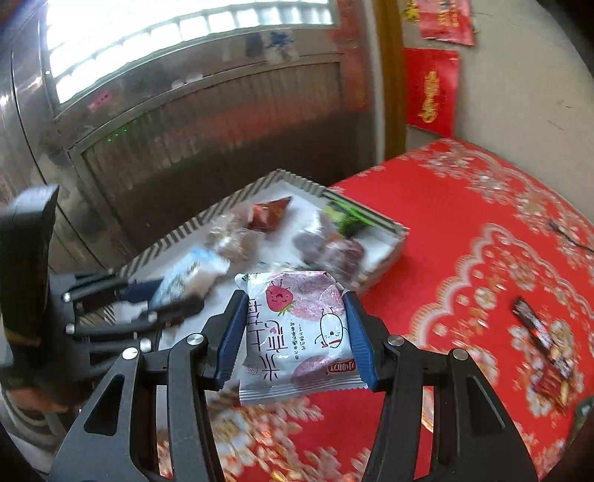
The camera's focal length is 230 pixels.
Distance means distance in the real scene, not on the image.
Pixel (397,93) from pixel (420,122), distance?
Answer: Pixel (397,93) and pixel (420,122) sit about 4.2 inches from each other.
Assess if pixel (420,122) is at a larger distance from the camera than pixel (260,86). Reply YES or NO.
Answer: YES
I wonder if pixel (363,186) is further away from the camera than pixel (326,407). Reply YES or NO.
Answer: YES
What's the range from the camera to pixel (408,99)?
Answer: The depth of pixel (408,99) is 20.7 inches.
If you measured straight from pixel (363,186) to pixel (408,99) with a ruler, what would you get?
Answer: As the crow flies, pixel (363,186) to pixel (408,99) is 17.8 inches.
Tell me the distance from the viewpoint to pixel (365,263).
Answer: Pixel (365,263) appears at a camera distance of 9.3 inches.
